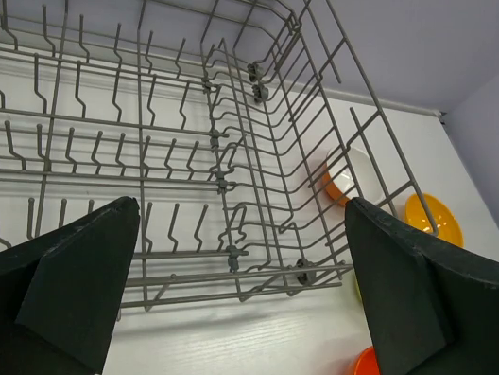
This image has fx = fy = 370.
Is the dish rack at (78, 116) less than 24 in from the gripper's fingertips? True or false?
True
